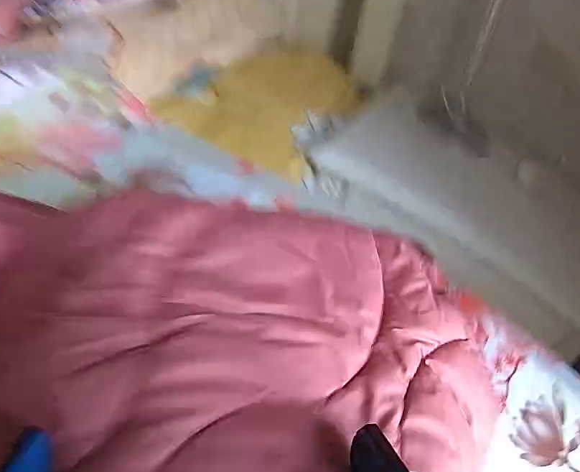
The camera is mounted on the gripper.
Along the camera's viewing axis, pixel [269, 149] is 615 millimetres out.
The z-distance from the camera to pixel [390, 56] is 852 millimetres.
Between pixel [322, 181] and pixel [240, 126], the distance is 146 millimetres.
